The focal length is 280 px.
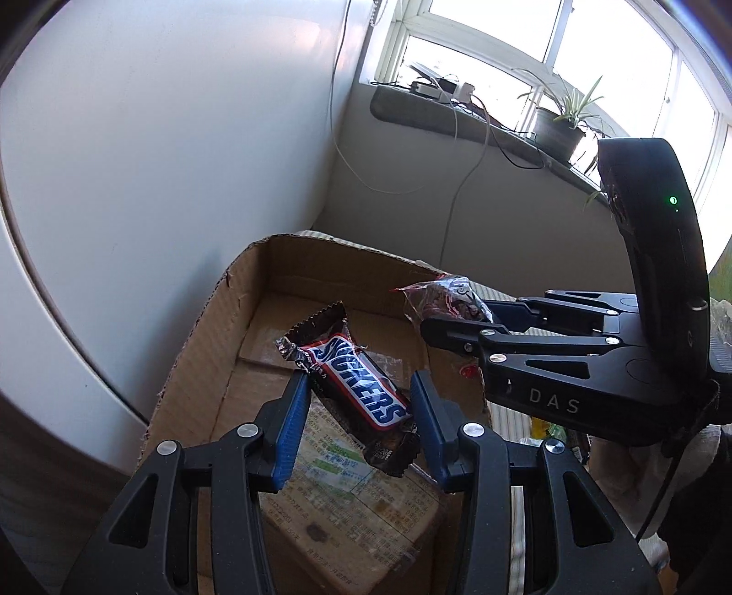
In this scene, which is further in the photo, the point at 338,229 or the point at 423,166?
the point at 338,229

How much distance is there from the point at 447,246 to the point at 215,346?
61.9 cm

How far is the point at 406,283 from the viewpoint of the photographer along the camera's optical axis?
0.768 feet

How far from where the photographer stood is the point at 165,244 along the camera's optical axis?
131 mm

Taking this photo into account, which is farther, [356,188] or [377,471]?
[356,188]

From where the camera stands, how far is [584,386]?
64 millimetres

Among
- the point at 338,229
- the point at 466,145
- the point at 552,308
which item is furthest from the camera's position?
the point at 338,229

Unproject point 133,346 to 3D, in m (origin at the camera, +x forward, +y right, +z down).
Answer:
(0.116, -0.126, 0.024)

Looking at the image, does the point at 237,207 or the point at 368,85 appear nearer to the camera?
the point at 237,207

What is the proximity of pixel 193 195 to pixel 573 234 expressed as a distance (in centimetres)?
80.4

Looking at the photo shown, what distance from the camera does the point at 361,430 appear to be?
0.10 m

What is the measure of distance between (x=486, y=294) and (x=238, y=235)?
29.1 centimetres

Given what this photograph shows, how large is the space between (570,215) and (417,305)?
2.190 feet

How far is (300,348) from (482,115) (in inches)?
25.02

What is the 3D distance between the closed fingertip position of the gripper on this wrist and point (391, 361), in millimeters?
97

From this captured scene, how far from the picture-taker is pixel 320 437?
13.4cm

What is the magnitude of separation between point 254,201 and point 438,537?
312mm

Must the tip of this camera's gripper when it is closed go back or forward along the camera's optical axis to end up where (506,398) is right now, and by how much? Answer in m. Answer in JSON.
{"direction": "back", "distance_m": 0.048}

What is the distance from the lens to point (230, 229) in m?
0.22

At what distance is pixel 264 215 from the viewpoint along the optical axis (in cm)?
28.5

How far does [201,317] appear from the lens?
0.460 ft

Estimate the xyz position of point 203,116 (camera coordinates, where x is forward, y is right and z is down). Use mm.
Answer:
(118, -92, -109)

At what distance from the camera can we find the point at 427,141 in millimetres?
514

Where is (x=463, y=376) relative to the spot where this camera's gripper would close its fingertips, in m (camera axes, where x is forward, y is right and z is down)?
(0.047, 0.070, 0.015)

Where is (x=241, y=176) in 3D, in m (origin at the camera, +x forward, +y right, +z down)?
(0.203, -0.099, -0.105)

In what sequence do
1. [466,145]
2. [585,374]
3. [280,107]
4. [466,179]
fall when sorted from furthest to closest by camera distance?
[466,179] > [466,145] > [280,107] > [585,374]

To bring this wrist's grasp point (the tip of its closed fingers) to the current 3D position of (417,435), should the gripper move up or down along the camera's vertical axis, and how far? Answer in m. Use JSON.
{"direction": "down", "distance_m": 0.018}
